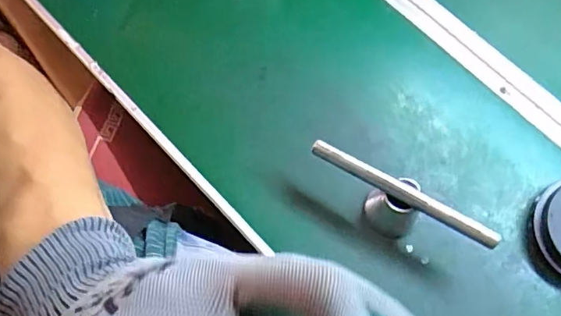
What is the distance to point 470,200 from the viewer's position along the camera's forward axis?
557 millimetres

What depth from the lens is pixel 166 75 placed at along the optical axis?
30.37 inches

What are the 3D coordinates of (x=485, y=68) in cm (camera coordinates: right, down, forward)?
(24.8, -10.6, 62.2)

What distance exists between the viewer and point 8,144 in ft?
0.856

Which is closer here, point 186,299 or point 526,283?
point 186,299

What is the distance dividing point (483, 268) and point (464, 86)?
223 millimetres

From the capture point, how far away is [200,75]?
0.734m

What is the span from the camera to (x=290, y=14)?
0.646 meters

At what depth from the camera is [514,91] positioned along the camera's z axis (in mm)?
612

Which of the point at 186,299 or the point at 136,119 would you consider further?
the point at 136,119

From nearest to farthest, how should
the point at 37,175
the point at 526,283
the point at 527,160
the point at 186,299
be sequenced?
the point at 186,299
the point at 37,175
the point at 526,283
the point at 527,160

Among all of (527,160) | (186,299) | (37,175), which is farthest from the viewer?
(527,160)

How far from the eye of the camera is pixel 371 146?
0.580m

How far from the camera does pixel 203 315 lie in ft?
0.419

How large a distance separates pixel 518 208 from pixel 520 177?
38 mm

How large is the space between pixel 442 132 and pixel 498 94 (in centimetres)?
9.3

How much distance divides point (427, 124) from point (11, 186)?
45.8cm

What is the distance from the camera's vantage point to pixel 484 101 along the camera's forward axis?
2.014ft

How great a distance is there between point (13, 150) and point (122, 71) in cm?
59.4

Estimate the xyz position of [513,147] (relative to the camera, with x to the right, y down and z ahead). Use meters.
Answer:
(0.269, -0.011, 0.586)

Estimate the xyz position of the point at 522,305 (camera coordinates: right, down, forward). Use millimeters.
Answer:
(254, 156, 512)

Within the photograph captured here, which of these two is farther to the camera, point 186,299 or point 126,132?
point 126,132

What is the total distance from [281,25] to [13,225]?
0.488 meters
